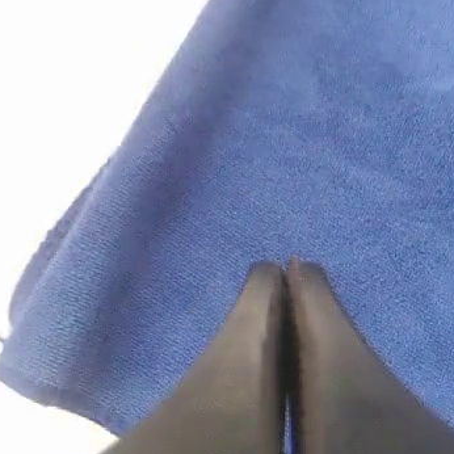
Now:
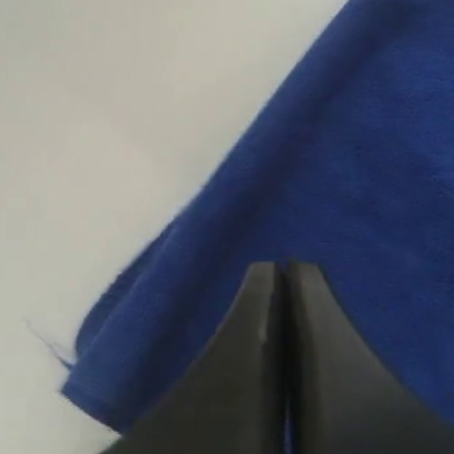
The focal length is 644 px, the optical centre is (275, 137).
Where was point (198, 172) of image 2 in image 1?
[128, 103]
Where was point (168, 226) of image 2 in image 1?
[97, 170]
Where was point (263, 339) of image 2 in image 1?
on the gripper
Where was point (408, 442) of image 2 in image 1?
on the gripper
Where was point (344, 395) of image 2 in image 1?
on the gripper
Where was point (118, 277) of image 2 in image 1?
[42, 235]
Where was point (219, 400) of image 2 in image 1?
on the gripper
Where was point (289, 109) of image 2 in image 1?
[231, 19]
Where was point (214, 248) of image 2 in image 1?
[153, 192]
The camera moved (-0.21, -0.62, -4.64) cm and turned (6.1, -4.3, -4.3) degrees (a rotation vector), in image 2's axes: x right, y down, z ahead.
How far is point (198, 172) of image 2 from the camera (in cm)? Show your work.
Match in image 1: (128, 103)
Lens distortion: small
Corrected for the turn = (128, 103) rotated by (-6.1, 4.3, 4.3) degrees = (179, 163)
Disparity in x = 179 - 198 = -19 px
Pixels from centre = 179 - 275 = -96 px
Depth = (focal length * move right - pixels from centre * move ahead) / disparity = (644 * (-0.21) - (-96) * (-4.64)) / (-19) = (-135.24 - 445.44) / (-19) = -580.68 / (-19) = 30.6 cm
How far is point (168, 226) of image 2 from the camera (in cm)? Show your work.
Match in image 1: (97, 170)
Lens distortion: small
Corrected for the turn = (97, 170) rotated by (-6.1, 4.3, 4.3) degrees = (142, 227)
Disparity in x = 142 - 168 = -26 px
Pixels from centre = 142 - 275 = -133 px
Depth = (focal length * move right - pixels from centre * move ahead) / disparity = (644 * (-0.21) - (-133) * (-4.64)) / (-26) = (-135.24 - 617.12) / (-26) = -752.36 / (-26) = 28.9 cm
